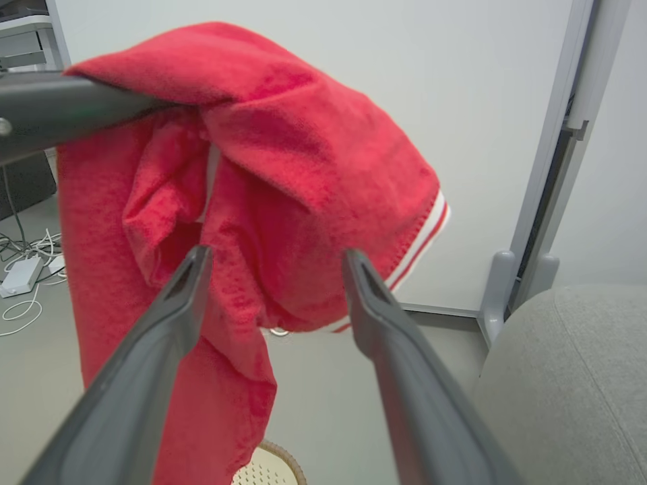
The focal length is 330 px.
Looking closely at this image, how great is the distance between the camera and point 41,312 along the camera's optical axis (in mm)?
860

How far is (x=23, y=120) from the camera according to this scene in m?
0.082

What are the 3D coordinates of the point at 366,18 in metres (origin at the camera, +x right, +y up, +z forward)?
(0.071, 0.375, 0.553)

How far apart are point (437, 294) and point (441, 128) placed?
369 millimetres

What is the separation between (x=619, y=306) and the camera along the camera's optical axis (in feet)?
1.290

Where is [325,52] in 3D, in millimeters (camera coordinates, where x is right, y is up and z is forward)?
(3, 338, 585)

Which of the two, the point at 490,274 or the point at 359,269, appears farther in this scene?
the point at 490,274

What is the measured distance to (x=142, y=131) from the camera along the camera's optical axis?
0.106 metres

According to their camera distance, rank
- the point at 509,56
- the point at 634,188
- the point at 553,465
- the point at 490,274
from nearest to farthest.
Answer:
the point at 553,465 < the point at 509,56 < the point at 634,188 < the point at 490,274

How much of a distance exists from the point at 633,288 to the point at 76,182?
57.4cm

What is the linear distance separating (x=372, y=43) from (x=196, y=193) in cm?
57.8

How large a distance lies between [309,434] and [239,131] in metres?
0.637

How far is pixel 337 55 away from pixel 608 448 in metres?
0.617

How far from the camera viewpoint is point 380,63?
58.3 centimetres

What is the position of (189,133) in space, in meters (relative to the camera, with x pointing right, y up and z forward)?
(-0.044, 0.036, 0.104)

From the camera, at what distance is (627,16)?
1.653 feet

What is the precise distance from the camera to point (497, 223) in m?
0.692

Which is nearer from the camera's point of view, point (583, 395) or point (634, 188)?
point (583, 395)

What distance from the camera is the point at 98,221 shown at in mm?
104

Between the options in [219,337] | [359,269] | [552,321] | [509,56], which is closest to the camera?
[359,269]

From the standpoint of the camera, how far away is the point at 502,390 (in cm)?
44.2

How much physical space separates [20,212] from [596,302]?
2359mm

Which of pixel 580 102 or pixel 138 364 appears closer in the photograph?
pixel 138 364
